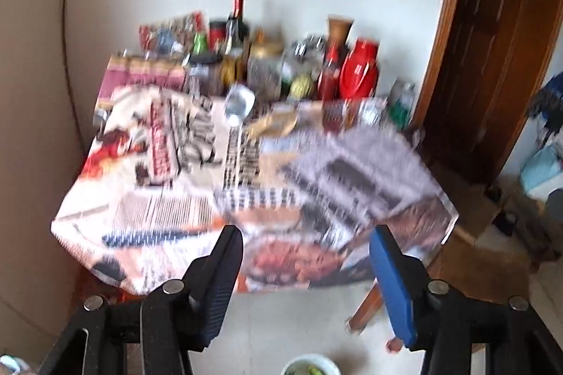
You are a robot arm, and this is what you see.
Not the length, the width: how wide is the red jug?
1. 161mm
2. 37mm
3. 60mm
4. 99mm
4
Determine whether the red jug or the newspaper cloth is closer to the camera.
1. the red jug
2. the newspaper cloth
2
